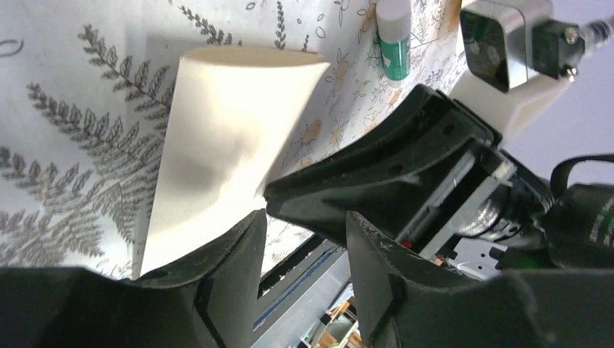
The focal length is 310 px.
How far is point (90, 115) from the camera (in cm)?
9.1
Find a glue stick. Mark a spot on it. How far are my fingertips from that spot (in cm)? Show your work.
Where the fingertips would meet: pixel (303, 216), depth ≈ 14.9 cm
Glue stick: pixel (393, 19), depth ≈ 18.0 cm
Ahead = object depth - fingertip depth = 18.0 - 14.9 = 3.1 cm
Right of the fingertips ≈ 5.2 cm
Down from the fingertips ≈ -11.0 cm
Total distance = √(ahead² + right² + down²) = √(3.1² + 5.2² + (-11.0)²) = 12.6 cm
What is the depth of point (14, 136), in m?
0.080
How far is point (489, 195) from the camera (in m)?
0.166
